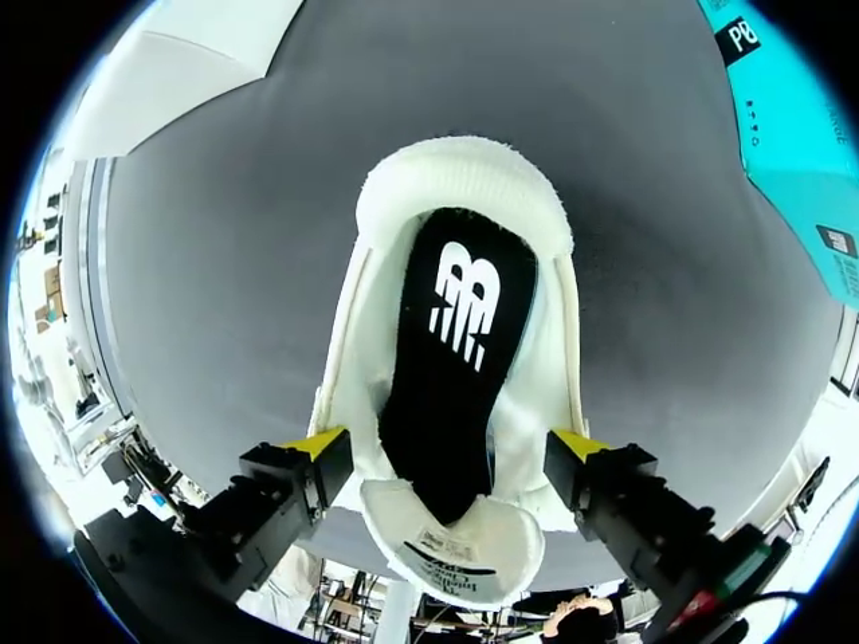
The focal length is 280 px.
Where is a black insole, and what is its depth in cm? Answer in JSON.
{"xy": [470, 285], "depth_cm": 12.4}
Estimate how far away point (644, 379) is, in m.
0.174
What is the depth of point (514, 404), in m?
0.128
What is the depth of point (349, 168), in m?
0.146
